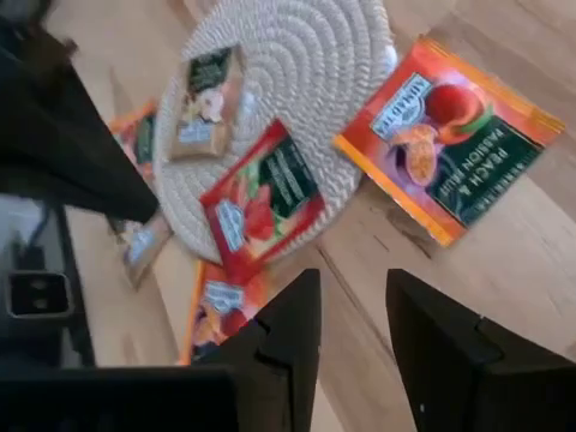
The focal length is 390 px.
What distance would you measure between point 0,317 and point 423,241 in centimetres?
31.7

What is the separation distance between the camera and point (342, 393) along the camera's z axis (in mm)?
178

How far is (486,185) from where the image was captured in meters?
0.15

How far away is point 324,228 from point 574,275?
4.37 inches

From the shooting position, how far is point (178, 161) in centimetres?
28.5

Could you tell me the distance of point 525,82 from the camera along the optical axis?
0.494 feet

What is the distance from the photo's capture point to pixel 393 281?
0.10 metres

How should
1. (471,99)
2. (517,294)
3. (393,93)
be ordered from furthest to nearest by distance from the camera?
(393,93) → (471,99) → (517,294)

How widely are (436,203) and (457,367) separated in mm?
112

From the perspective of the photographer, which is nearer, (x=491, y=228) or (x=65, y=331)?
(x=491, y=228)

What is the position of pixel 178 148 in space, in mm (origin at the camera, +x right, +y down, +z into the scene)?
(-76, -47, 279)

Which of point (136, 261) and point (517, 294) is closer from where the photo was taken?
point (517, 294)

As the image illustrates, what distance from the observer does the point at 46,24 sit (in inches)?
21.67

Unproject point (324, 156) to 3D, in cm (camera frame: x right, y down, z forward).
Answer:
(2.0, -3.1, 20.4)

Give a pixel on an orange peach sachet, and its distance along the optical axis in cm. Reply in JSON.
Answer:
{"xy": [454, 138], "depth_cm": 16.1}

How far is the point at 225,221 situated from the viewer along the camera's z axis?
238 mm

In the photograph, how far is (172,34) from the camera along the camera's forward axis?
337 mm

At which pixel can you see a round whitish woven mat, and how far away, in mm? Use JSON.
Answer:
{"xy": [293, 72], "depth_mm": 228}

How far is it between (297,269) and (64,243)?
11.17 inches
